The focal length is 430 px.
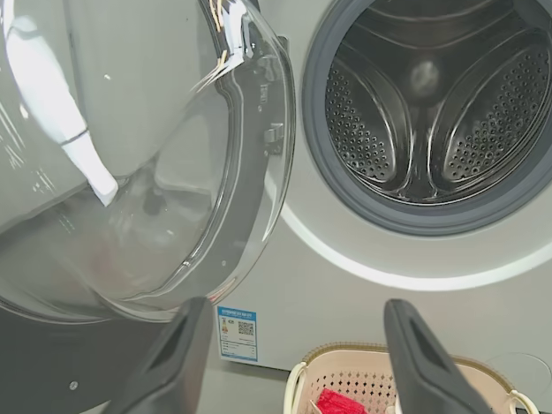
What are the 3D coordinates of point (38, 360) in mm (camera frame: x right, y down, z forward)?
(-164, 106, 292)

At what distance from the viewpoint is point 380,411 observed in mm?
588

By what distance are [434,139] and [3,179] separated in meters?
0.756

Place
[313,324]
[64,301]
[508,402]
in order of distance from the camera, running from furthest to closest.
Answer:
1. [313,324]
2. [508,402]
3. [64,301]

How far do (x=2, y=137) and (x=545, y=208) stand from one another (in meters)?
0.547

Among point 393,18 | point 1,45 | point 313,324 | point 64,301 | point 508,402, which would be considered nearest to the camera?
point 1,45

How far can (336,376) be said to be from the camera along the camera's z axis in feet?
1.909

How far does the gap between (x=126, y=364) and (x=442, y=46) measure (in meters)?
0.700

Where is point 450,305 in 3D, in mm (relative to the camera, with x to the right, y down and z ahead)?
(240, 137, 565)

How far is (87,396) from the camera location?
335 mm

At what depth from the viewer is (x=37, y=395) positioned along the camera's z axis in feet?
0.972

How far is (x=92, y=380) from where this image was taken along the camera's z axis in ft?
1.098

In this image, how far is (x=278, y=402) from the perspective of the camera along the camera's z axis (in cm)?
64.9

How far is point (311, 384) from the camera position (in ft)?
1.823

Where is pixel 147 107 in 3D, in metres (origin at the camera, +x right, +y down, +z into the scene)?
(-0.083, -0.063, 0.299)

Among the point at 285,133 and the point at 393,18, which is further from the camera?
the point at 393,18

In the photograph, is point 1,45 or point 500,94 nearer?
point 1,45

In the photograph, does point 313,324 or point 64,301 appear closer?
point 64,301

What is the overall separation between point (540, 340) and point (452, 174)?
0.392 meters

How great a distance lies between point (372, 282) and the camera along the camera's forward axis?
0.581 meters

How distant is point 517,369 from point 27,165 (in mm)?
643

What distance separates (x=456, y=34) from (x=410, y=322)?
773 mm

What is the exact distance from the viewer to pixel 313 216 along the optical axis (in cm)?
59.0
